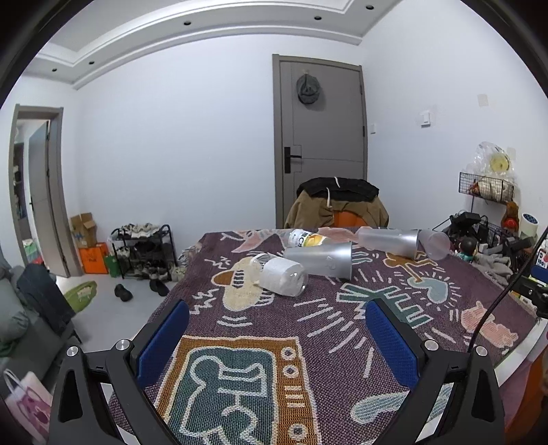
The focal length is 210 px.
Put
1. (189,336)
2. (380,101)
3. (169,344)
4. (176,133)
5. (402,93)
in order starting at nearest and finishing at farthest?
(169,344) → (189,336) → (402,93) → (380,101) → (176,133)

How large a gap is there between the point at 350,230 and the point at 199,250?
19.22 inches

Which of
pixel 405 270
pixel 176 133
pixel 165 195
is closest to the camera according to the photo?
pixel 405 270

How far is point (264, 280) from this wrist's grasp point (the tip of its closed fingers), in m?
0.276

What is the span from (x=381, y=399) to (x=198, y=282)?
39.0 centimetres

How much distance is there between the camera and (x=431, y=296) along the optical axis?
34.9 centimetres

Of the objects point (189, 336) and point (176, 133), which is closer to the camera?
point (189, 336)

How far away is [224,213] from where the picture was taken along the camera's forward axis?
1882 millimetres

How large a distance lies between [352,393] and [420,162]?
1406 millimetres

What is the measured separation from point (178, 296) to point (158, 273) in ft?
5.537

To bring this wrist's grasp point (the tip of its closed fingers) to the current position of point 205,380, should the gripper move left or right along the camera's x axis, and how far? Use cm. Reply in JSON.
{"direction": "left", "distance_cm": 8.9}

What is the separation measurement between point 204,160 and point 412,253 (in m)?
1.733

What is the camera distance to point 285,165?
5.845 ft

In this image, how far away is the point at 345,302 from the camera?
0.372m

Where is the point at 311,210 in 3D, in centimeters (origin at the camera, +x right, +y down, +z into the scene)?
(20.9, -16.3, 121.0)

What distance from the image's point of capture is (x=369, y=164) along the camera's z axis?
1779mm

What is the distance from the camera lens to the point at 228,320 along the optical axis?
331 mm

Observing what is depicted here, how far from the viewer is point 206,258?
0.528m

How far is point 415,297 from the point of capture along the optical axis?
35.3 cm

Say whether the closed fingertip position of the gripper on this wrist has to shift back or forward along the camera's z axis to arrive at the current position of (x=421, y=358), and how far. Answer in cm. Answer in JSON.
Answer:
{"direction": "back", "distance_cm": 7.4}

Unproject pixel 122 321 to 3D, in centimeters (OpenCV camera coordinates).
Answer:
(-117.7, 63.7, 120.5)

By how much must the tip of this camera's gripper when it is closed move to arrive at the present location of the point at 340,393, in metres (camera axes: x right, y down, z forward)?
(0.078, 0.151, 0.063)

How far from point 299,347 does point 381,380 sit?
0.128m

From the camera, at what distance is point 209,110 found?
1552 millimetres

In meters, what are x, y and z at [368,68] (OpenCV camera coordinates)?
(0.872, -1.596, 1.355)

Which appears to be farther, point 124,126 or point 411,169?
point 124,126

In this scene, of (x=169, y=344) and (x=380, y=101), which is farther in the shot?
(x=380, y=101)
